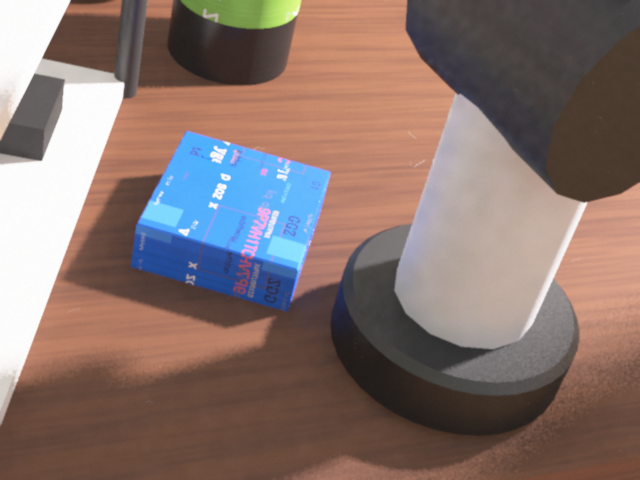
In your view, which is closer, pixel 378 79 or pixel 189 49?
pixel 189 49

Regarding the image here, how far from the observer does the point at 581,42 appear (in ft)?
1.291

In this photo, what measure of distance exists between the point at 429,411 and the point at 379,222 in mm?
146

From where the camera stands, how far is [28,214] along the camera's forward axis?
555 mm

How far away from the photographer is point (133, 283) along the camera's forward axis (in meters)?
0.549

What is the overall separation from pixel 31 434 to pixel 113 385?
0.142 feet

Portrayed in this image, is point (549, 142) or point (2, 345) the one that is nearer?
point (549, 142)

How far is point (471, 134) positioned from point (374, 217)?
176 millimetres

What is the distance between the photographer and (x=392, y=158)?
2.203 ft

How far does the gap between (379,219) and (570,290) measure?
108 millimetres

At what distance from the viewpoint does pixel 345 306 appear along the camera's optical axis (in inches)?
20.59

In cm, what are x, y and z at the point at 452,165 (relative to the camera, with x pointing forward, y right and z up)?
(47.0, 5.4, 3.0)

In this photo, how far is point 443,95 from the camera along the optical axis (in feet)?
2.415

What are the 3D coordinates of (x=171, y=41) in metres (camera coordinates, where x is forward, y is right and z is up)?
(0.703, -0.091, 0.121)

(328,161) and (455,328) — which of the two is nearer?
(455,328)

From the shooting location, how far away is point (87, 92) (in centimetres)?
64.1

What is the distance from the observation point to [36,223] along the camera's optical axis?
551 millimetres
